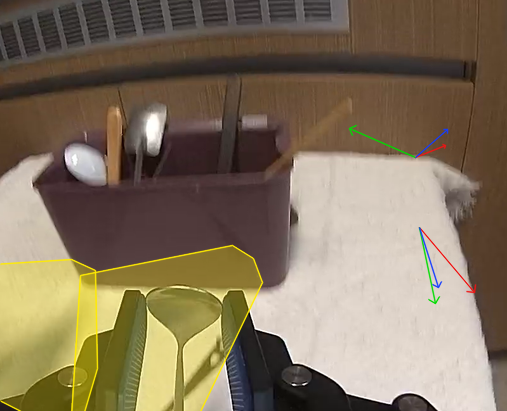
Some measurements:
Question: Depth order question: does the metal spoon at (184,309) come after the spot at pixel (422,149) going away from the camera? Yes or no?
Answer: No

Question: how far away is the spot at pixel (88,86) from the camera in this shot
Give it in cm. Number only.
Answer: 48.2

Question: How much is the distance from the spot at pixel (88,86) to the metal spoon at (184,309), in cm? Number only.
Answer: 44.9

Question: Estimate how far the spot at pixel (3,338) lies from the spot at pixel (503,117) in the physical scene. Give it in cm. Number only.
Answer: 57.3

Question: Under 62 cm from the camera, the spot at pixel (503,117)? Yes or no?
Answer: Yes

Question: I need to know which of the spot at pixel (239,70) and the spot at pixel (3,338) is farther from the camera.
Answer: spot at pixel (239,70)

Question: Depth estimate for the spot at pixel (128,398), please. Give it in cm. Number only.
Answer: 7.2

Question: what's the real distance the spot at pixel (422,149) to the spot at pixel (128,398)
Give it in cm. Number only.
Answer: 45.5

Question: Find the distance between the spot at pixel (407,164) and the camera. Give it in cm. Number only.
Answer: 43.6

